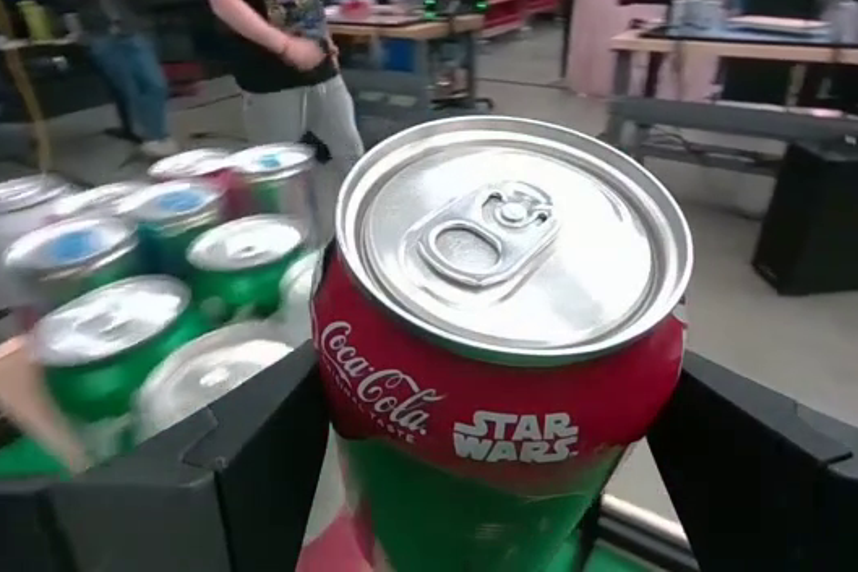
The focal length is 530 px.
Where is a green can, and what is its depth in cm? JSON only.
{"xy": [112, 334], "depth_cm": 20.4}
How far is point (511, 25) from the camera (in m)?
6.201
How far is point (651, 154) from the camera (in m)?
2.829
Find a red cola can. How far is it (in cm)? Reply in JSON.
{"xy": [498, 323], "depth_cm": 7.1}
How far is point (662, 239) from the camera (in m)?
0.081
